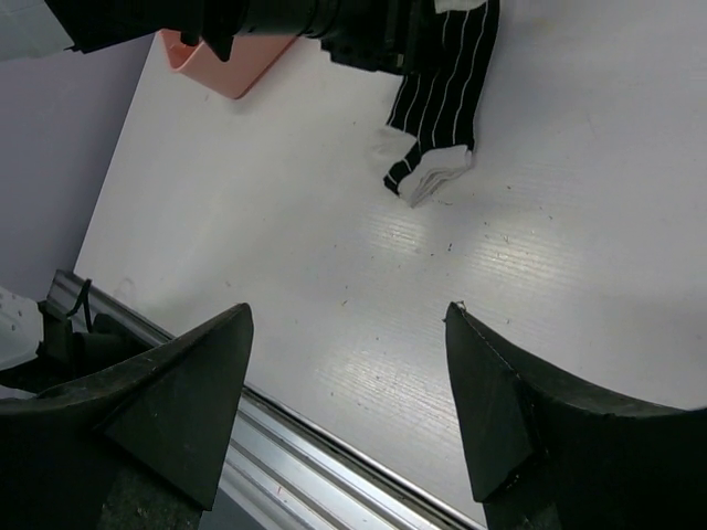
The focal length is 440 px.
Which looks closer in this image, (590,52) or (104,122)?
(590,52)

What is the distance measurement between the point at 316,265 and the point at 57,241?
0.562 metres

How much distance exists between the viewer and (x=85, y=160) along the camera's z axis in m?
0.730

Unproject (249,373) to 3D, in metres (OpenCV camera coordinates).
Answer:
(-0.116, 0.114, 0.444)

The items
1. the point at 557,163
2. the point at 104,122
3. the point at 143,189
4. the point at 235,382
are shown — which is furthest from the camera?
the point at 104,122

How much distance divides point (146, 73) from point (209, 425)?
2.534 feet

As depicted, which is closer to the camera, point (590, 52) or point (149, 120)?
point (590, 52)

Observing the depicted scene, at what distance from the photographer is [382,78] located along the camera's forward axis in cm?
42.4

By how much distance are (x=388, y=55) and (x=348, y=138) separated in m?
0.134

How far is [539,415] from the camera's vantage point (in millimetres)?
68

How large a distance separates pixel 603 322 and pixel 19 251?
81.8 centimetres

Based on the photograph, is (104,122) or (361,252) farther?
(104,122)

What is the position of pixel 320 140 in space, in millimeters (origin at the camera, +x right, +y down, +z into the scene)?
(-44, -128, 453)

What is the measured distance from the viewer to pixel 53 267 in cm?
73.2

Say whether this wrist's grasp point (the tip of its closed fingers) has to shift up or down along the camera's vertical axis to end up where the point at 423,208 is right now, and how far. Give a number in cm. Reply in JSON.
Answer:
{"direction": "up", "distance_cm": 6.5}

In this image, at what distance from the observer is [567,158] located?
311mm

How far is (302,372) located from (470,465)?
308 millimetres

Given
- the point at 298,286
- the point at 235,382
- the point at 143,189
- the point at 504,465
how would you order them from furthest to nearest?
the point at 143,189
the point at 298,286
the point at 235,382
the point at 504,465

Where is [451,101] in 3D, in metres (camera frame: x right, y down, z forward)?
(0.075, -0.136, 0.364)

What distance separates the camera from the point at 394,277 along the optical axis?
0.371 metres

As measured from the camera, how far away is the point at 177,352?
0.324 feet

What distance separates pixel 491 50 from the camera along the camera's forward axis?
0.361 meters

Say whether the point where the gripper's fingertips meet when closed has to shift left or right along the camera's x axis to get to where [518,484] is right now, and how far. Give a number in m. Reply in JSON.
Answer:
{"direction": "right", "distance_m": 0.034}

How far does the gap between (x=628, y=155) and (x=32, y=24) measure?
345mm

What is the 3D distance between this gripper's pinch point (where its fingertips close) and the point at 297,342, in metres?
0.279

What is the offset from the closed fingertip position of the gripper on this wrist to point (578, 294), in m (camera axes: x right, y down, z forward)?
(0.150, 0.003, 0.140)

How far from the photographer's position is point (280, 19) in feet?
0.822
